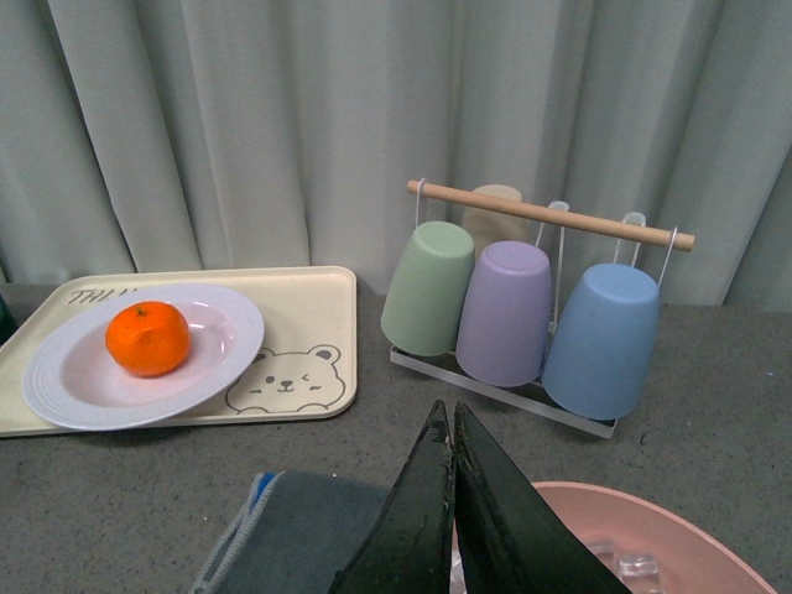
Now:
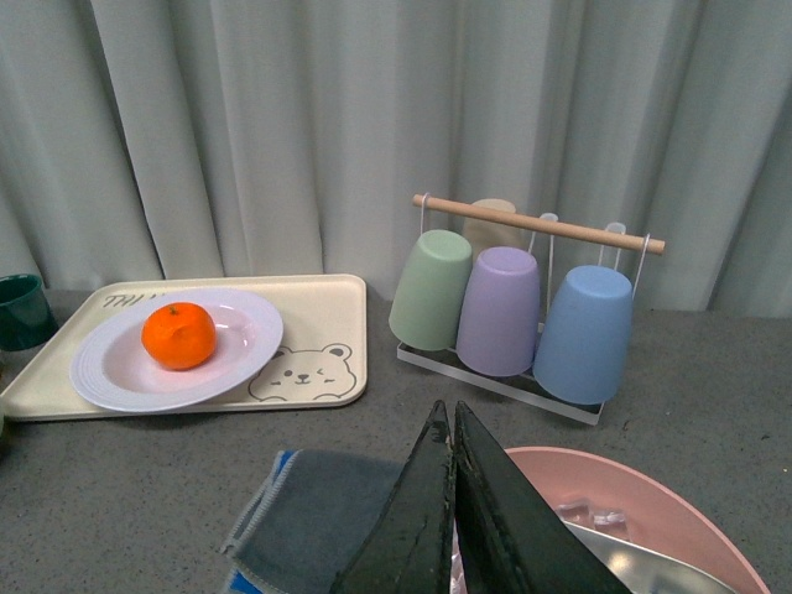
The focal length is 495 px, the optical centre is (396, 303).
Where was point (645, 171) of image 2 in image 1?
[663, 154]
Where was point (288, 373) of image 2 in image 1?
[270, 379]
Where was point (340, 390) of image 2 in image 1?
[328, 399]
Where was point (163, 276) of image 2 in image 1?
[135, 269]
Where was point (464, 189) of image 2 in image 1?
[463, 174]
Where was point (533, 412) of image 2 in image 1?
[541, 423]
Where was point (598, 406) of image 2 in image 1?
[615, 419]
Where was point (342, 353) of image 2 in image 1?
[329, 356]
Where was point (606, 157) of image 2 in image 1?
[621, 139]
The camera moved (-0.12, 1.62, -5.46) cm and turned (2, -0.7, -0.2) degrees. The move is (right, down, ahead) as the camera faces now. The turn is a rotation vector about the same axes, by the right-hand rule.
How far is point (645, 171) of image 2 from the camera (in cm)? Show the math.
Match in image 1: (663, 154)
Lens distortion: small
Without the rotation = (663, 154) rotated by (-2, 0.7, 0.2) degrees = (669, 173)
Shift in x = 669 - 645 = 24 px
Pixels from centre = 669 - 396 = 273 px
Depth = (focal length * move right - pixels from centre * move ahead) / shift = (495 * (-0.12) - 273 * (-5.46)) / 24 = (-59.4 - (-1490.58)) / 24 = 1431.18 / 24 = 59.6 cm
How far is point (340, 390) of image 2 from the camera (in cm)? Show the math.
Match in image 1: (328, 399)
Lens distortion: small
Without the rotation = (328, 399) rotated by (-2, 0.7, 0.2) degrees = (333, 417)
Shift in y = 417 - 390 = 27 px
Pixels from centre = 417 - 303 = 114 px
Depth = (focal length * move down - pixels from centre * move ahead) / shift = (495 * 1.62 - 114 * (-5.46)) / 27 = (801.9 - (-622.44)) / 27 = 1424.34 / 27 = 52.8 cm
